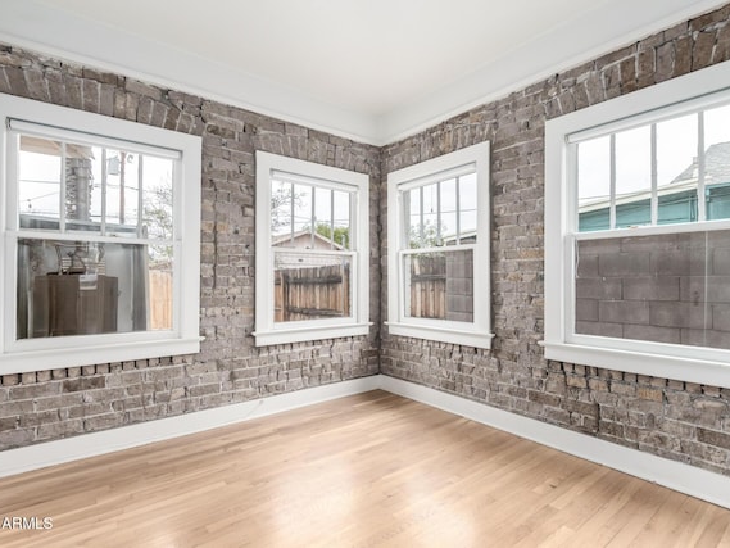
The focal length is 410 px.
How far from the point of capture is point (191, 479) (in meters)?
2.52

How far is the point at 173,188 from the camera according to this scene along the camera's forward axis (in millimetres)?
3244

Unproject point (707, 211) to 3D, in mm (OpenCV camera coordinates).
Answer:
(1984, -364, 2326)

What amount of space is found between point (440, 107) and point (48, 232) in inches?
128

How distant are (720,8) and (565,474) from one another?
9.24 ft

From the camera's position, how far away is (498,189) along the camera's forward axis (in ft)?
10.9

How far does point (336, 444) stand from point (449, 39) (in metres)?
3.10

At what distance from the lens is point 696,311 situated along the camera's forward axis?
2.36m

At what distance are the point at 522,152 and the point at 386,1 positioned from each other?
144cm

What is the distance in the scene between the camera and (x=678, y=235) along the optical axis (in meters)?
2.44

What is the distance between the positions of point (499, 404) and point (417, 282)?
4.66ft

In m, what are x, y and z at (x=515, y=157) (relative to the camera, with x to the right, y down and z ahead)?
(1.18, -0.92, 3.19)

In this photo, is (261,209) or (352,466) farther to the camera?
(261,209)

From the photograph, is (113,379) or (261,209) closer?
(113,379)

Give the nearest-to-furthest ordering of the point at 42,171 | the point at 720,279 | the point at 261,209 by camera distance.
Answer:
1. the point at 720,279
2. the point at 42,171
3. the point at 261,209

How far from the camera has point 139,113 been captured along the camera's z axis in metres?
3.04

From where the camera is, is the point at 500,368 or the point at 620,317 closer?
the point at 620,317

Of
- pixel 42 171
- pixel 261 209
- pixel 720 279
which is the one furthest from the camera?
pixel 261 209

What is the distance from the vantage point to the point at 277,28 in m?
2.88

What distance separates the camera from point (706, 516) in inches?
82.4

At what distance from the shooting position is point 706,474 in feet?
7.35

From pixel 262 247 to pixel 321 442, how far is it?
5.55 ft

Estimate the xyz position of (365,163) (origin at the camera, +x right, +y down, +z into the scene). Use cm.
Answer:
(0, -118, 436)
